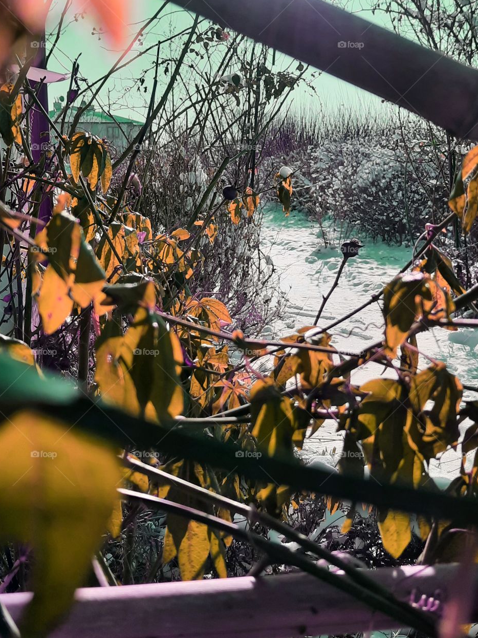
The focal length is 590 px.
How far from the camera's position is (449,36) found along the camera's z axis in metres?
4.67

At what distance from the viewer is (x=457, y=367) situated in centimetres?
356

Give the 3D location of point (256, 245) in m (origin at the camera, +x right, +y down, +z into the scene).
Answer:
(0.12, -0.50, 4.06)

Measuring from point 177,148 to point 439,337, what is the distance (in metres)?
2.19

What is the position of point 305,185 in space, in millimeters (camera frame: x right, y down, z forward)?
(941, -1899, 8378)

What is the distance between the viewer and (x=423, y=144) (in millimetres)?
4802

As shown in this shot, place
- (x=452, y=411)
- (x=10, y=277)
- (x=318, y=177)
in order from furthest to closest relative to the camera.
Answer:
(x=318, y=177), (x=10, y=277), (x=452, y=411)

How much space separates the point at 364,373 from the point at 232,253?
1.11 metres

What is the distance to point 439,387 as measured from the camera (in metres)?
0.40

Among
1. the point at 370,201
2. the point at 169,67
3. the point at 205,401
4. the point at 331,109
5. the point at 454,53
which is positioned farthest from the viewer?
the point at 331,109

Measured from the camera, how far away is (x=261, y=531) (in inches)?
74.5

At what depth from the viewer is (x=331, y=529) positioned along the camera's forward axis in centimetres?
194

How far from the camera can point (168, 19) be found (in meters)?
2.38

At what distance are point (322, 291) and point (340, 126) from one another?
710 centimetres

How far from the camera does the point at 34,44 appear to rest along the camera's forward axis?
726mm

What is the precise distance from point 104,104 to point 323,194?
5.71 m

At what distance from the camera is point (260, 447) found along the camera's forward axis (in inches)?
15.9

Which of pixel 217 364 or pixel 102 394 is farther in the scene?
pixel 217 364

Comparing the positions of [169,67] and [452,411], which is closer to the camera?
[452,411]

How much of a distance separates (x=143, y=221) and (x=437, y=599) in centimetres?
100

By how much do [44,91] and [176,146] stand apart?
1385 millimetres

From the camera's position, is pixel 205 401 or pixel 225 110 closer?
pixel 205 401

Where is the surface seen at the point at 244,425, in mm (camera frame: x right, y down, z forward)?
(8, 159, 880)
